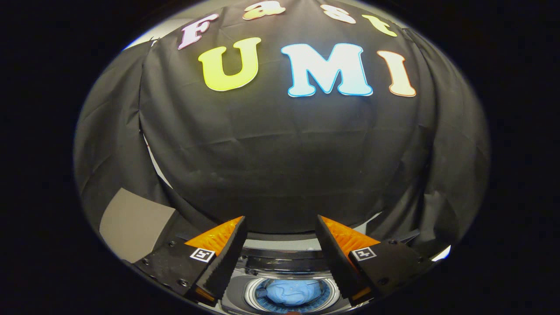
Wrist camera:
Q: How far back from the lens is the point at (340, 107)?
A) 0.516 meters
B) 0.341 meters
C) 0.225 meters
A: A
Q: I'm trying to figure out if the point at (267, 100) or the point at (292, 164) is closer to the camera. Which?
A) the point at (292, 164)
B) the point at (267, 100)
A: B
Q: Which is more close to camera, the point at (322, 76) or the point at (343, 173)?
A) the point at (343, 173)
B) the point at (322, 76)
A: B
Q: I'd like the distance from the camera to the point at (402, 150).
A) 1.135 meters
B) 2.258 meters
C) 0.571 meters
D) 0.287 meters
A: C
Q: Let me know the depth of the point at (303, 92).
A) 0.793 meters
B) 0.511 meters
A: B
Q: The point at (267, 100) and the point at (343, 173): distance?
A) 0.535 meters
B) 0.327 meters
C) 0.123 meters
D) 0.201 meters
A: A
